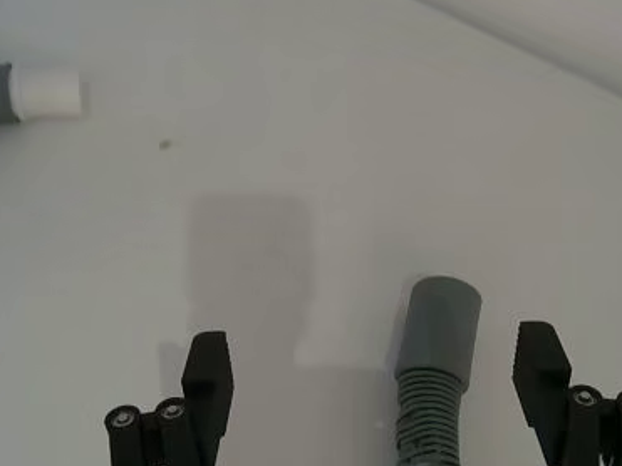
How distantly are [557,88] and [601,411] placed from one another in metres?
0.235

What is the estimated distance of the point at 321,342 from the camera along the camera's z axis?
264 millimetres

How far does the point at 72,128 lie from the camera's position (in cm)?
30.0

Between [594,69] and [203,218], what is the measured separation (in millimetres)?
218

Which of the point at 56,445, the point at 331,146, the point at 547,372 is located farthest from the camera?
the point at 331,146

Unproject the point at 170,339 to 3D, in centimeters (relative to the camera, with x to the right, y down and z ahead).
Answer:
(-5.5, 4.2, 26.0)

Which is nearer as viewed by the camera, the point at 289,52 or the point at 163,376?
the point at 163,376

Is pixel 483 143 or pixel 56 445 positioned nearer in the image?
pixel 56 445

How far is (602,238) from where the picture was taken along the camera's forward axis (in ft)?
0.972

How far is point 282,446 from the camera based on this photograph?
242 millimetres

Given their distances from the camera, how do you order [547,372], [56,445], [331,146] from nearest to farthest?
1. [547,372]
2. [56,445]
3. [331,146]

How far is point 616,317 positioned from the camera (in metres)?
0.277

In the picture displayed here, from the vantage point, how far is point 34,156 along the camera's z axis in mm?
291

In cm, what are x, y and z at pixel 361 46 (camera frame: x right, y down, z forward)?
(2.6, -9.5, 34.1)

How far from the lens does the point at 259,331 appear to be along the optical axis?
10.41 inches

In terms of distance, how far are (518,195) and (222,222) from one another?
137mm

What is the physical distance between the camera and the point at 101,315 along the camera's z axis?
10.34 inches

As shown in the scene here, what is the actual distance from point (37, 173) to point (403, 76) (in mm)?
177

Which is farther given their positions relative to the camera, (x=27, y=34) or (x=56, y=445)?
(x=27, y=34)

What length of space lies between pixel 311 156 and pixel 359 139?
1.00 inches

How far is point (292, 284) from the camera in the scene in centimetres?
27.6

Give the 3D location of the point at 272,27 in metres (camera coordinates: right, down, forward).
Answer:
(-0.019, -0.104, 0.341)

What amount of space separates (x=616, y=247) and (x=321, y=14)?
188mm
